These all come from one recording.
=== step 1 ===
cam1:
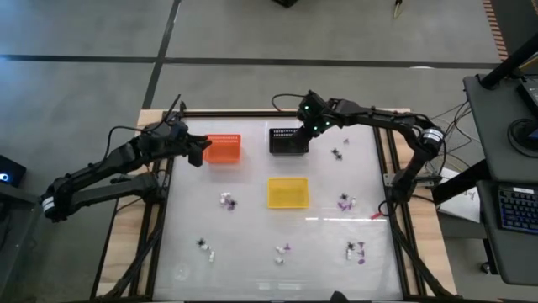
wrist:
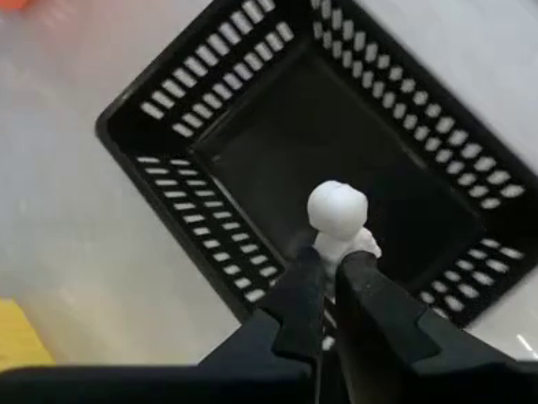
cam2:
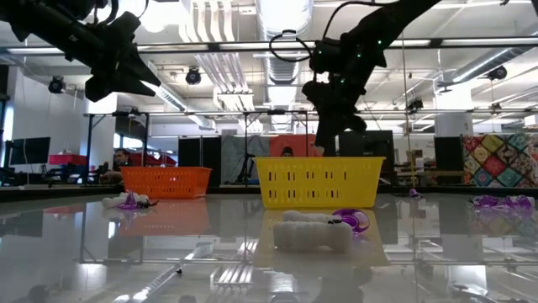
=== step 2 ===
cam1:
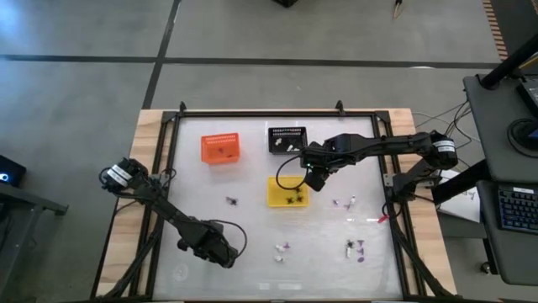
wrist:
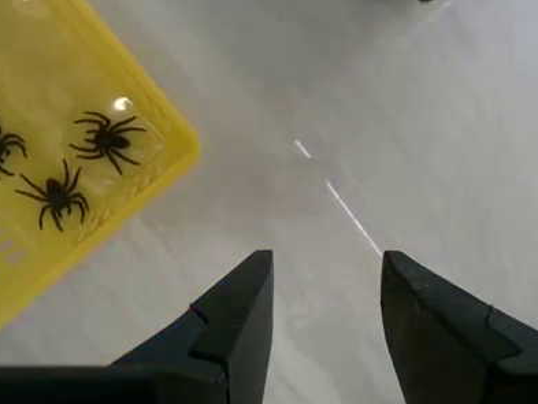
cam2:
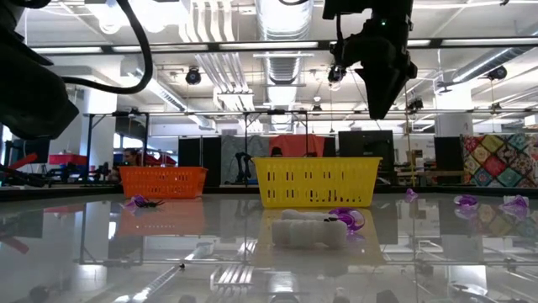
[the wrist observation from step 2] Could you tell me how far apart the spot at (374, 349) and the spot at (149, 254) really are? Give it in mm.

Straight line: 137 millimeters.

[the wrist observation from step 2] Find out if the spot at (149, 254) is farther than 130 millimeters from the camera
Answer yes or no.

Yes.

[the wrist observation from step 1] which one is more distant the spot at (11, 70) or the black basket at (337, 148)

The more distant is the spot at (11, 70).

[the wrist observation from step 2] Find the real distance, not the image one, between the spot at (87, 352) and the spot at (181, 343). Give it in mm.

approx 201 millimeters

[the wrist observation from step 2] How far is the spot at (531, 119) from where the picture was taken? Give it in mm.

That's 247 millimeters.

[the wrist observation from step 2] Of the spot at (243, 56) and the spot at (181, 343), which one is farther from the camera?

The spot at (243, 56), I'd say.

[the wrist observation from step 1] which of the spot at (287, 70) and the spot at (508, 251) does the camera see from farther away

Looks like the spot at (287, 70).

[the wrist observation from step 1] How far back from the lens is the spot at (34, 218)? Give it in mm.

Depth: 262 millimeters.

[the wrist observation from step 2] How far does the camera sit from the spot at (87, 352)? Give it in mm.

Looks like 238 millimeters.

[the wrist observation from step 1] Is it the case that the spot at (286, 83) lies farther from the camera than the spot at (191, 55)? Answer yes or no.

Yes.

